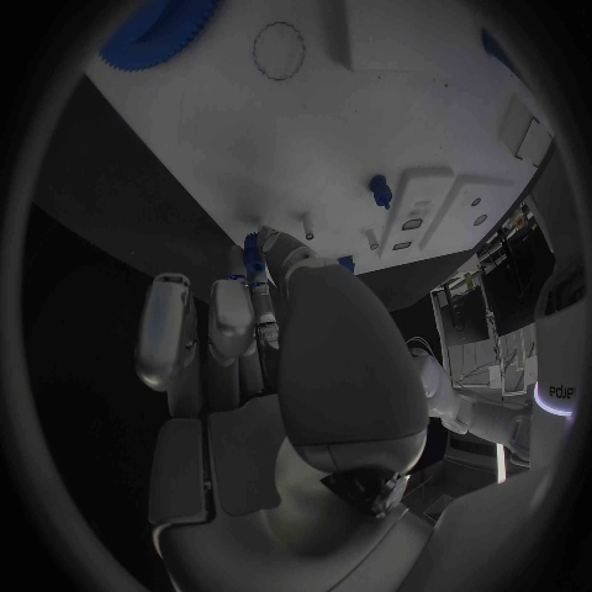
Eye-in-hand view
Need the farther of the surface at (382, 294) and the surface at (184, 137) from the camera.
surface at (382, 294)
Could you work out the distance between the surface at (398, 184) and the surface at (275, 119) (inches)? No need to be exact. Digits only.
4
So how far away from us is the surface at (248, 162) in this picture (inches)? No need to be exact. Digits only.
4
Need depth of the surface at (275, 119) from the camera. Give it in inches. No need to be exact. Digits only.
3
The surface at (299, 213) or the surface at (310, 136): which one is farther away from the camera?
surface at (299, 213)
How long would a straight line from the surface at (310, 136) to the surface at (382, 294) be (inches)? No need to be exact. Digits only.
15
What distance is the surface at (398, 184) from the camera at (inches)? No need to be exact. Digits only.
4
